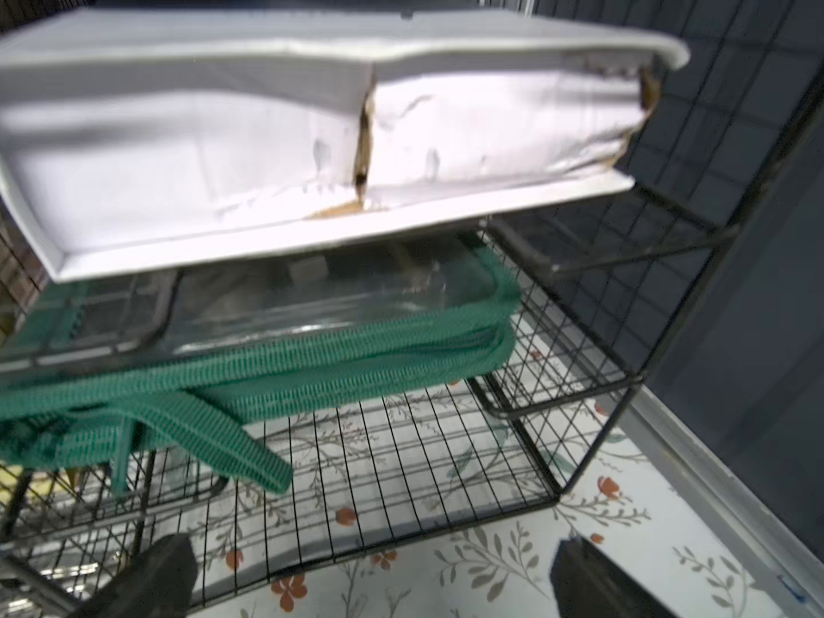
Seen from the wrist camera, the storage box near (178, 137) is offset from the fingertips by 0.044 meters left.
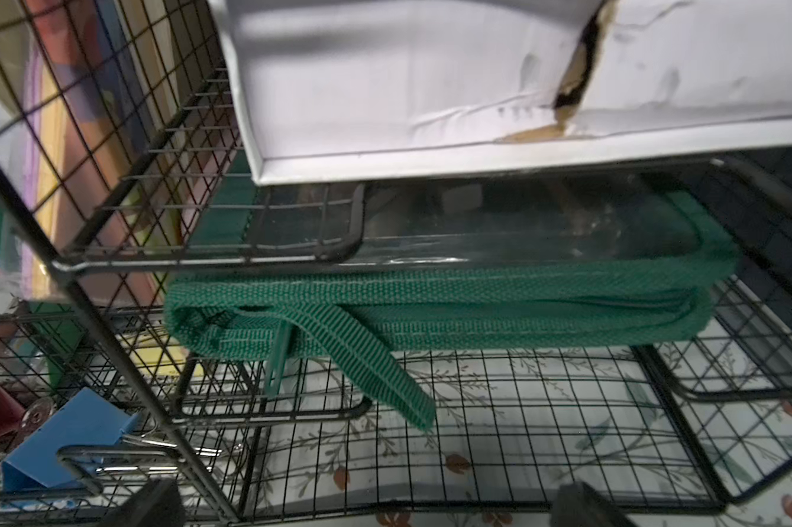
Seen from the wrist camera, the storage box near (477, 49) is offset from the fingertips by 0.022 meters right.
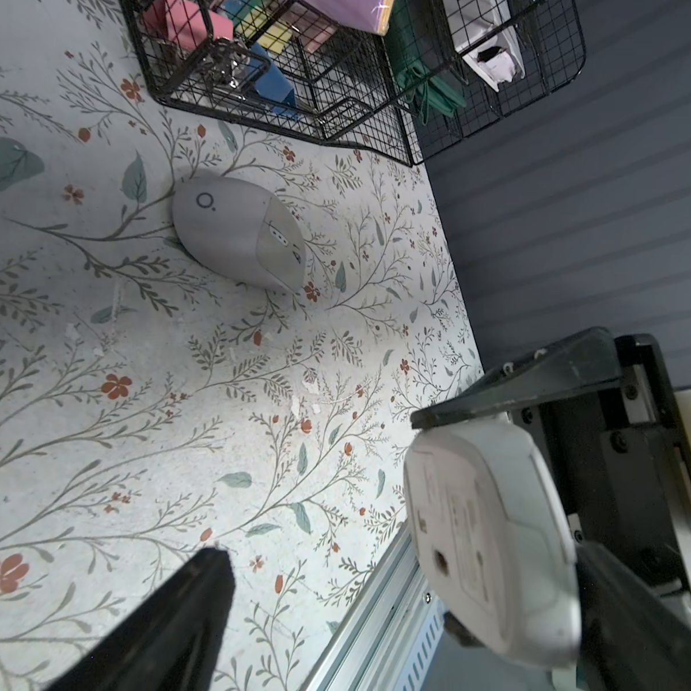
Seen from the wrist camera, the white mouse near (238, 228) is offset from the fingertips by 0.105 meters left.
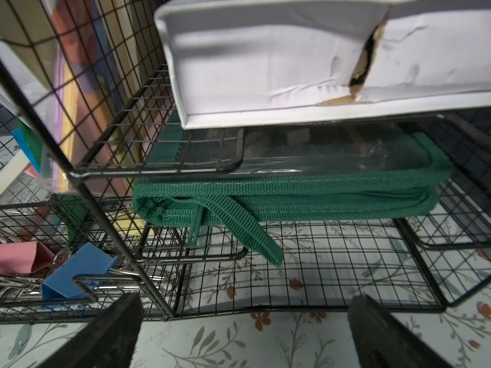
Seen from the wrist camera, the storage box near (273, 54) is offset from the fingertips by 0.009 meters right.
